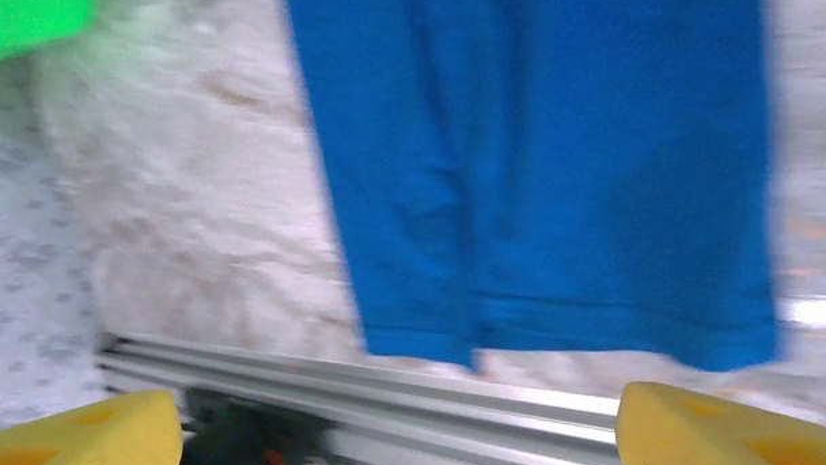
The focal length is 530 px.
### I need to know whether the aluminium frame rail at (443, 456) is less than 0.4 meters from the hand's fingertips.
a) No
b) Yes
b)

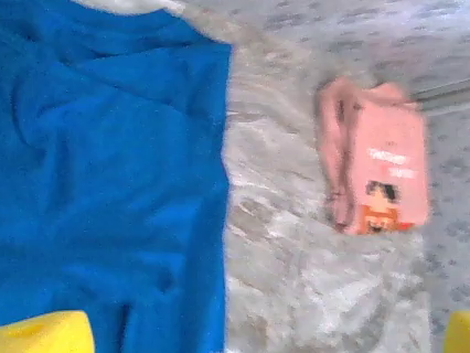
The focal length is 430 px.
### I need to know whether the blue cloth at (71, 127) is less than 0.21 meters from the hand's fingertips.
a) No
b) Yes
a)

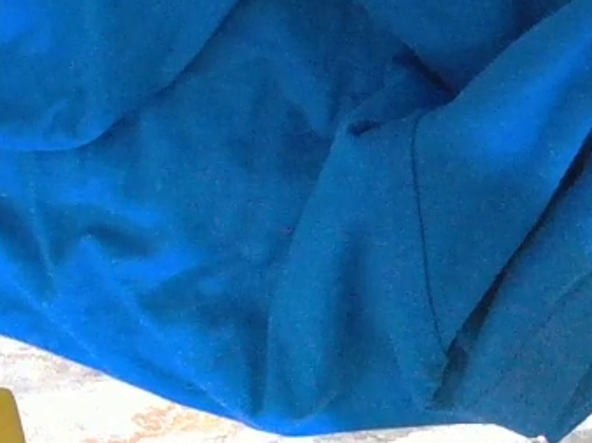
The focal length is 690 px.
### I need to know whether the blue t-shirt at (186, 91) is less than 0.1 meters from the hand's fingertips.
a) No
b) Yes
a)

